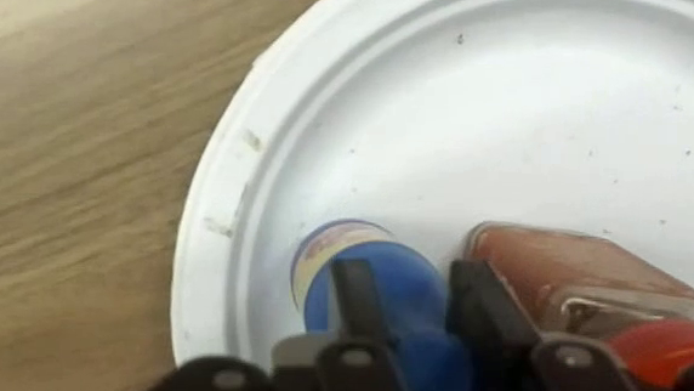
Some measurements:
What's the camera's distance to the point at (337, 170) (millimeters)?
262 millimeters

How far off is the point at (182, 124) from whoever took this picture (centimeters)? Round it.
26 centimeters

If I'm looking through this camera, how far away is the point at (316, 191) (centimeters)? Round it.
26 centimeters

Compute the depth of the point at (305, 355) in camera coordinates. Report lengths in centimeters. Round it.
14 centimeters

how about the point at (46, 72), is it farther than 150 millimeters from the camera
Yes

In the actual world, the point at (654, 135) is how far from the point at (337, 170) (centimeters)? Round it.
9 centimeters

